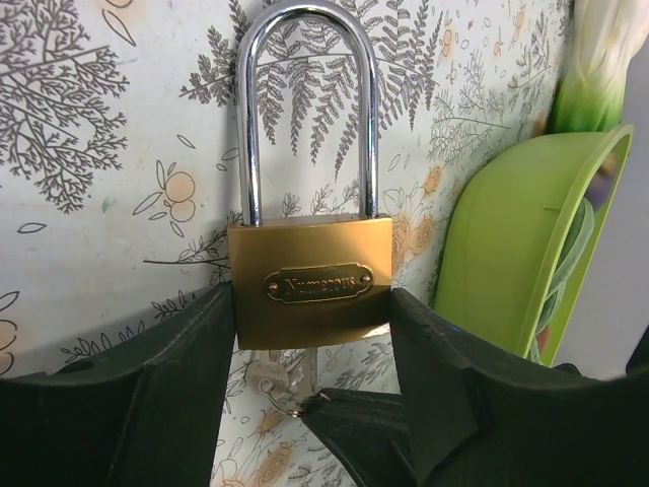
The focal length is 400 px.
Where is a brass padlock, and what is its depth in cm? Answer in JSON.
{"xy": [309, 285], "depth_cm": 13.5}
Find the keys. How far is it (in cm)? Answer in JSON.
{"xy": [275, 384], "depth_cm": 16.9}
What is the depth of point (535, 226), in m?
0.24
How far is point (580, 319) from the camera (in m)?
0.53
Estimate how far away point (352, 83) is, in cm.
16.9
